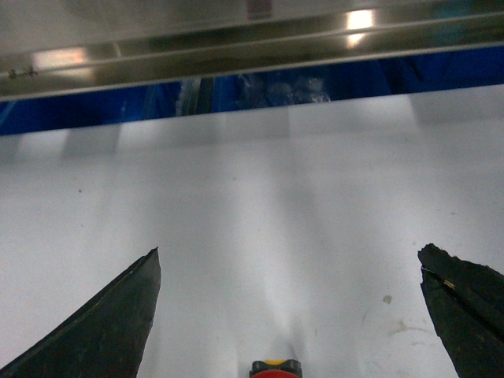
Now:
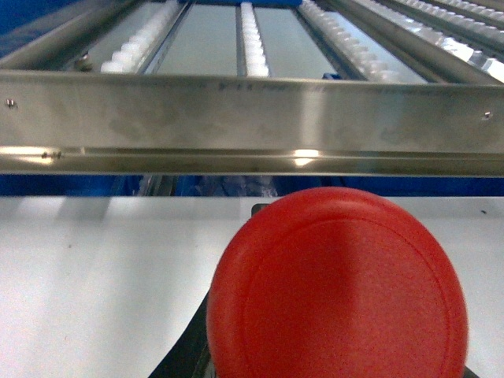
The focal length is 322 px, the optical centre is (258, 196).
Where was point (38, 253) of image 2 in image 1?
[45, 202]
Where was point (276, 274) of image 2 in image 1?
moved
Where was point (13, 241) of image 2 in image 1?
[17, 189]
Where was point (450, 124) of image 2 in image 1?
out of view
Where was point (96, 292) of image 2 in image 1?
[114, 247]
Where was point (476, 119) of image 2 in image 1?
out of view
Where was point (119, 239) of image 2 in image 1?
[136, 178]
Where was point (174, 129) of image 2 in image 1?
out of view
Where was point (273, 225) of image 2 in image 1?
moved
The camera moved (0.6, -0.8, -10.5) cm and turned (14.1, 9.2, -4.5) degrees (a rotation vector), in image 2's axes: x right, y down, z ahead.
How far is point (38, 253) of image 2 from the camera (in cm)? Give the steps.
In image 1: (45, 202)
Lens distortion: small
Corrected for the turn = (45, 202) rotated by (-14.1, -9.2, 4.5) degrees = (-51, 268)
Parallax in x = -51 - 38 = -89 px
Pixels from centre = -51 - 258 = -309 px
Depth = (focal length * move right - pixels from centre * move ahead) / parallax = (322 * 0.6 - (-309) * (-10.5)) / (-89) = (193.2 - 3244.5) / (-89) = -3051.3 / (-89) = 34.3 cm
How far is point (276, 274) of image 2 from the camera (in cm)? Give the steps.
In image 1: it moved, so can't triangulate
Depth by eye ~ 6.2 cm
